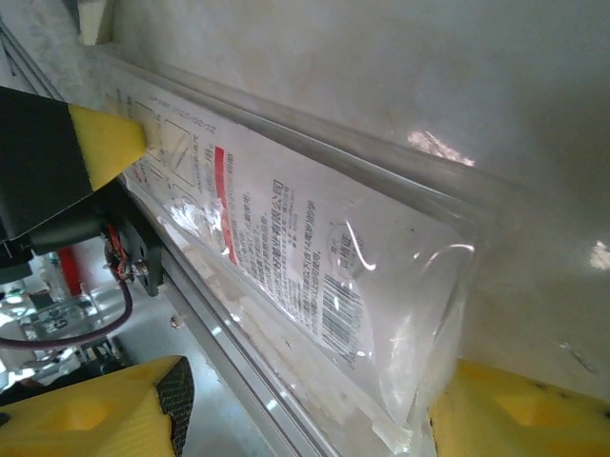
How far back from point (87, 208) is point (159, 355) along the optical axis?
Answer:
approx. 11.2 cm
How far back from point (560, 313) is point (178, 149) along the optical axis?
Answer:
approx. 9.0 cm
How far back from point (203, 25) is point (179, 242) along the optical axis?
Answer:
approx. 10.1 cm
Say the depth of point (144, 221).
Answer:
approx. 26.8 cm
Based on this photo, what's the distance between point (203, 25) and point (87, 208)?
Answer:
approx. 22.0 cm
